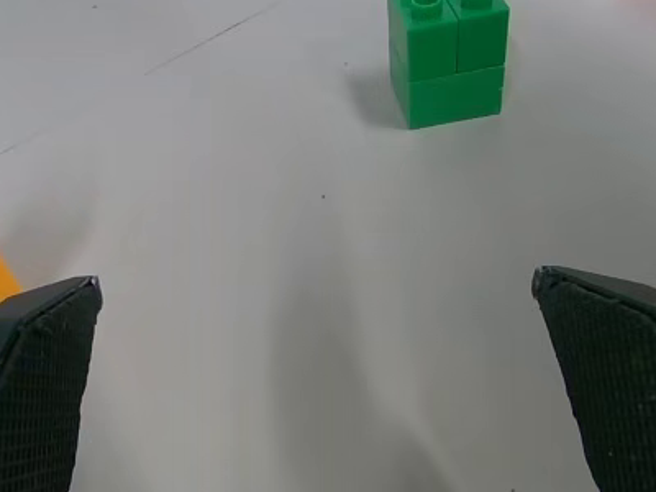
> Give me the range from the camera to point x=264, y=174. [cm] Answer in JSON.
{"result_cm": 20.3}
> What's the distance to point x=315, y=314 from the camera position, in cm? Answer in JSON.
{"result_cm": 16.1}
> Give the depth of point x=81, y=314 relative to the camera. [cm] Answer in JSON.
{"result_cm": 9.1}
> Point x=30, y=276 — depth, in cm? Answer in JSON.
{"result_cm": 18.1}
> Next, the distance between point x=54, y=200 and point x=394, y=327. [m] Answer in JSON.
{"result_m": 0.119}
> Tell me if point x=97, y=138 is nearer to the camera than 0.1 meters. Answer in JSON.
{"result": false}
